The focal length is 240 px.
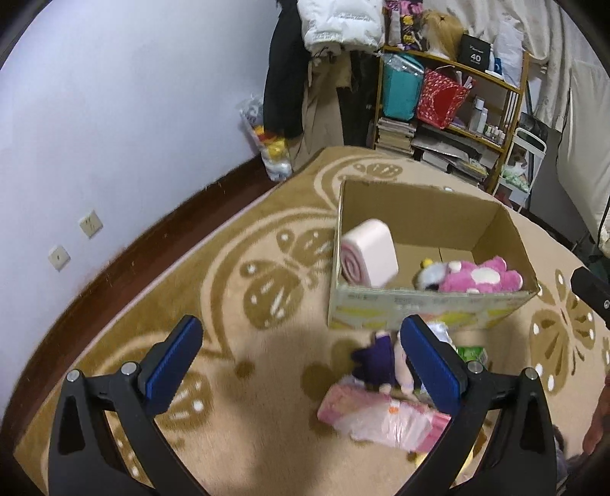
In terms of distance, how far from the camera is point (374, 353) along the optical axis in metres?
0.222

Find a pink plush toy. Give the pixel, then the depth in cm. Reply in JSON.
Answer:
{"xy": [480, 277], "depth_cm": 21.7}

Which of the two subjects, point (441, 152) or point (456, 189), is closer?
point (456, 189)

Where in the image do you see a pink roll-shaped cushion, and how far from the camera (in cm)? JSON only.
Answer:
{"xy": [369, 254], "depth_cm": 24.9}

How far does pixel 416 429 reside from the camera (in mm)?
132

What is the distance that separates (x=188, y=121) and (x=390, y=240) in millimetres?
1011

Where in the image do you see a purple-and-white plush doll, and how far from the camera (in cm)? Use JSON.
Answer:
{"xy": [376, 361], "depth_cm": 21.4}

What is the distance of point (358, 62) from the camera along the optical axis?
0.918m

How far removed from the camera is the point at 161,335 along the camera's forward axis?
26.2 cm

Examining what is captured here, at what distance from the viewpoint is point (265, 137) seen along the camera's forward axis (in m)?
1.065

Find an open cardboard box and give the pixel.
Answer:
(427, 317)

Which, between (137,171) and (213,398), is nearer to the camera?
(213,398)

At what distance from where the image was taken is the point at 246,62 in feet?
2.866

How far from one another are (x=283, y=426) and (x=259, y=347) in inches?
3.87

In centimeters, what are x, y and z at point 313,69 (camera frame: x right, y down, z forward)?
(5.1, -80.2, 82.5)

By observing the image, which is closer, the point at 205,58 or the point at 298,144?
the point at 205,58

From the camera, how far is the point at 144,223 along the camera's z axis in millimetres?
905

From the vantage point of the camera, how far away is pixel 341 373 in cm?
22.9

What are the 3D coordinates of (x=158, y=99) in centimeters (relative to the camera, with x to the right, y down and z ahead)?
(-57.9, -60.7, 67.4)

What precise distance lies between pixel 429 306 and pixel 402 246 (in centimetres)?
16.5

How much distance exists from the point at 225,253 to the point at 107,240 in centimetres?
82.6
